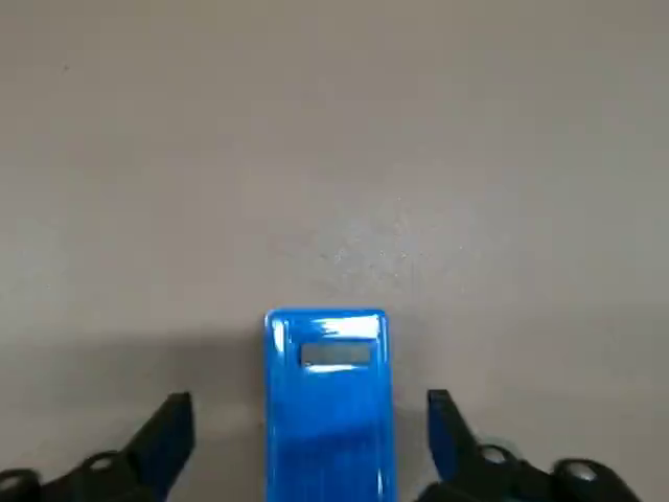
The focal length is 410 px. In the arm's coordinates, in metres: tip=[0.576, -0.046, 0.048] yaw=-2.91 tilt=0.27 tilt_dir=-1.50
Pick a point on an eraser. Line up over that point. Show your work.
Eraser: at (329, 396)
Spot straight below the gripper: (313, 391)
Offset right in the image ≈ 0.007 m
Offset up in the image ≈ -0.002 m
Image right, in the arm's axes = (cos(yaw), sin(yaw)) = (cos(-2.91), sin(-2.91)) = (-0.973, -0.230)
Image up, in the arm's axes = (-sin(yaw), cos(yaw)) = (0.230, -0.973)
Move = offset right · image right + offset up · image up = 0.007 · (-0.973, -0.230) + (-0.002) · (0.230, -0.973) = (-0.007, 0.000) m
New position = tip + move = (0.576, -0.046) + (-0.007, 0.000) = (0.569, -0.046) m
Length of the move = √((-0.007)² + 0.000²) = 0.007 m
Lined up to begin with (within 0.02 m)? 0.007 < 0.02, so yes
